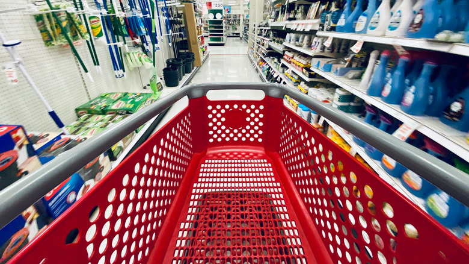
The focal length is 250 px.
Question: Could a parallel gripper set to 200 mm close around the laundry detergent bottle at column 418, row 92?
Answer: Yes

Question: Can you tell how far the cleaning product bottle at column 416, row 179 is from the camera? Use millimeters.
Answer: 1137

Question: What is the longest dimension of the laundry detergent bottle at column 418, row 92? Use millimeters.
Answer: 256

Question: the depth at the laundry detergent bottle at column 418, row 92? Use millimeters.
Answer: 1122

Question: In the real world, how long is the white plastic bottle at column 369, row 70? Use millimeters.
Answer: 241

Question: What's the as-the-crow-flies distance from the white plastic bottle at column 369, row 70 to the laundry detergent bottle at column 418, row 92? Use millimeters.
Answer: 393

